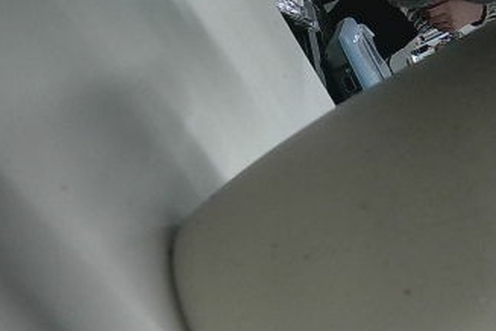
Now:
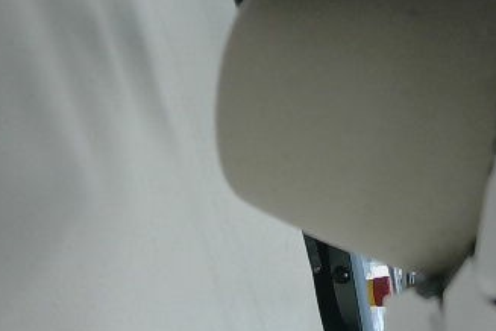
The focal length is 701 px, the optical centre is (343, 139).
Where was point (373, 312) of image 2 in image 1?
hidden
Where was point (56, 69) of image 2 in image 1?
[193, 83]
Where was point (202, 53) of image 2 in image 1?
[253, 26]
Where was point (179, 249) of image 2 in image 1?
hidden
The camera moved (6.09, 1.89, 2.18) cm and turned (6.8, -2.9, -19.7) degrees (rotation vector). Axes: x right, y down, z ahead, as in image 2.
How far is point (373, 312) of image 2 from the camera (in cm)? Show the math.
In image 1: hidden, so can't triangulate
Depth by eye ≈ 65.2 cm
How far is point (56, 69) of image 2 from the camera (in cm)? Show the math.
In image 1: (193, 83)
Lens distortion: small
With the camera's turn undone = (193, 83) rotated by (-6.8, 2.9, 19.7) degrees = (243, 124)
Parallax in x = 243 - 56 = 187 px
Pixels from centre = 243 - 343 = -100 px
Depth = (focal length × move right - pixels from centre × move ahead) / parallax = (701 × 6.09 - (-100) × 2.18) / 187 = (4269.09 - (-218)) / 187 = 4487.09 / 187 = 24.0 cm
